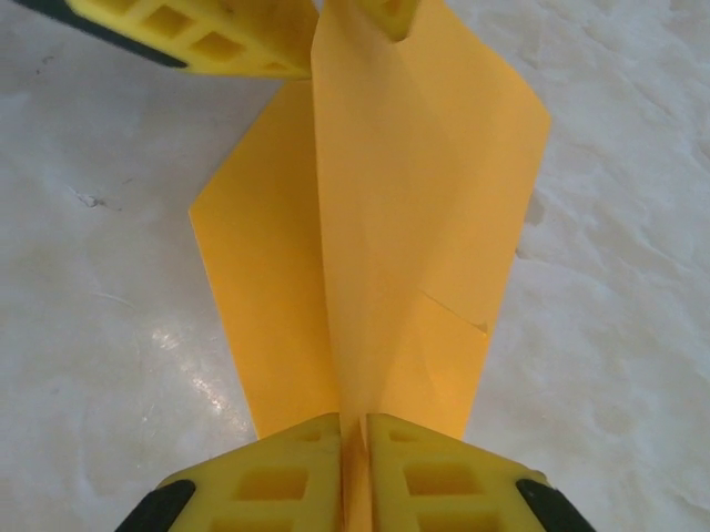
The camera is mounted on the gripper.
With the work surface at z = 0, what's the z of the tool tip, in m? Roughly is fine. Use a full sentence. The tool tip's height over the work surface is 0.02 meters.
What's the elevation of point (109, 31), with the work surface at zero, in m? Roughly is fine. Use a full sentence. Measured up from the work surface, point (109, 31) is at 0.05 meters.
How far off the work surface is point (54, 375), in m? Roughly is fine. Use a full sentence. Relative to the work surface, the height of point (54, 375) is 0.00 meters.
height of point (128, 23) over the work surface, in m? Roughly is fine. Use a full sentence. Measured up from the work surface, point (128, 23) is at 0.05 meters.
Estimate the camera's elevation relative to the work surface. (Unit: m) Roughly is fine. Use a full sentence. The camera is 0.12 meters above the work surface.
